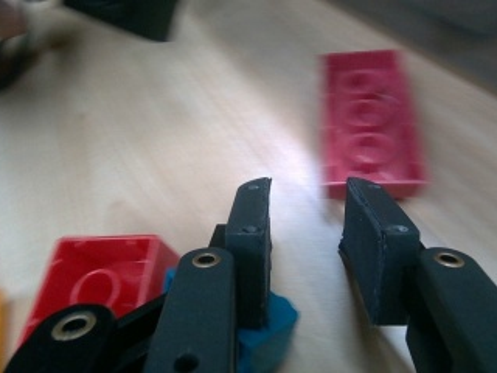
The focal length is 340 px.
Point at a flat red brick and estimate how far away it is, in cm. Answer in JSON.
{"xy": [371, 117], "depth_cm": 12.8}
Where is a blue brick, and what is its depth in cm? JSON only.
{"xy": [271, 327], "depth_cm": 7.4}
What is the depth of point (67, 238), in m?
0.10
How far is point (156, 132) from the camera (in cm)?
14.9
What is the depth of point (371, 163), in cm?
10.9
